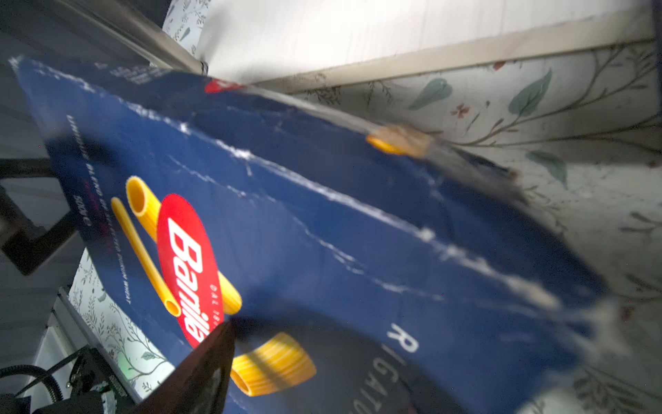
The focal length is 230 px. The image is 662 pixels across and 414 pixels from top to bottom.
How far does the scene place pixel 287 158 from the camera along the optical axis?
57mm

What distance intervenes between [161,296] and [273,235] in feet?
0.304

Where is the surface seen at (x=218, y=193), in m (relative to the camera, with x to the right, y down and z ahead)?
(-0.029, -0.002, 0.067)

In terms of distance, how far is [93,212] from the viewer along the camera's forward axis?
0.119 meters

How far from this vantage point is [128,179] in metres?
0.089

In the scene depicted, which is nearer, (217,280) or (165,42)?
(217,280)

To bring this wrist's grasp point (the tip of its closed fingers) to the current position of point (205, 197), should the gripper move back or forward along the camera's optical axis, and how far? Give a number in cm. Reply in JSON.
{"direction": "back", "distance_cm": 2.4}

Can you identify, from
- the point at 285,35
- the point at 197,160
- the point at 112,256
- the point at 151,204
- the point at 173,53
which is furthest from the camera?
the point at 173,53

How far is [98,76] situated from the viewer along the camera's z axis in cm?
8.3

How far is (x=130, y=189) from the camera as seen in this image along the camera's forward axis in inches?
3.60

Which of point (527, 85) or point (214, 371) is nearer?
point (214, 371)

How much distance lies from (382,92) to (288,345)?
19.4 centimetres

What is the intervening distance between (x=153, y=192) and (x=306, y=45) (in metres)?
0.142

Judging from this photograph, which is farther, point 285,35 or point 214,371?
point 285,35

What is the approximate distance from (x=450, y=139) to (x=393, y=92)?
0.206 feet

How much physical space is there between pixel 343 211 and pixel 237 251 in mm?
40

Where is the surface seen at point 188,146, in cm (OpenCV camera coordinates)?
(-3.7, -1.5, 6.6)

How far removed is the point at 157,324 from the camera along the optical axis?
0.441 feet

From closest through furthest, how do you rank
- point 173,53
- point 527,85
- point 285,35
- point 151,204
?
point 151,204, point 527,85, point 285,35, point 173,53

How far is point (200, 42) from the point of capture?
0.248 metres

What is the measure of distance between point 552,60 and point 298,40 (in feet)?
0.555

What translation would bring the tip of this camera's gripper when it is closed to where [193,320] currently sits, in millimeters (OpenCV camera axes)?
(-57, 1, 14)

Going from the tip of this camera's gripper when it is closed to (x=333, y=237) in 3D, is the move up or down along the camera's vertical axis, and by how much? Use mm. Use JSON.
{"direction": "up", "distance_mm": 43}

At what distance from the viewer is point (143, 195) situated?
88 millimetres

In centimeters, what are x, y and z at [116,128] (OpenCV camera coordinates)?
(-6.9, -2.4, 7.9)

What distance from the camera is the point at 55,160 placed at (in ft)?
0.383

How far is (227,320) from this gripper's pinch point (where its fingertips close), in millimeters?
36
